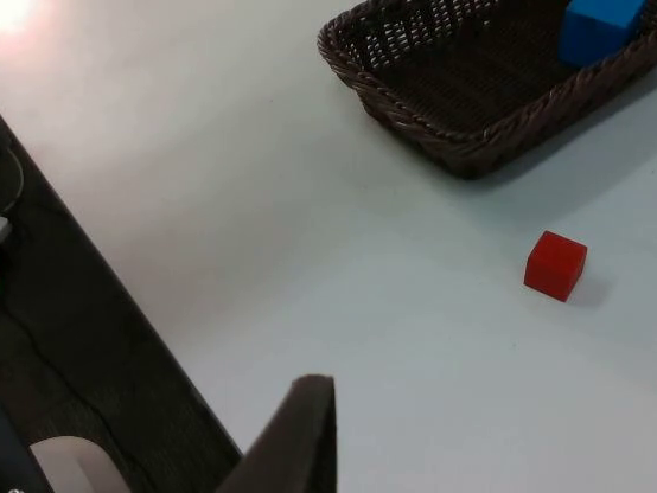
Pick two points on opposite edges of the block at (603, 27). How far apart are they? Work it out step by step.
Actual size: about 5.5 cm
Edge pixels: (564, 13), (631, 37)
Size in pixels = sqrt((631 - 564)^2 + (37 - 13)^2) = 71 px
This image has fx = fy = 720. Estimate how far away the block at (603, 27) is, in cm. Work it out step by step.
Depth = focal length * actual size / size in pixels = 720 * 5.5 / 71 = 55.8 cm
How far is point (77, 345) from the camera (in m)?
1.453
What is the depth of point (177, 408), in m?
1.343
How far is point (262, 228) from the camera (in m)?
0.525
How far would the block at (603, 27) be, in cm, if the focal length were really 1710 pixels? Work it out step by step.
Depth = focal length * actual size / size in pixels = 1710 * 5.5 / 71 = 132.5 cm
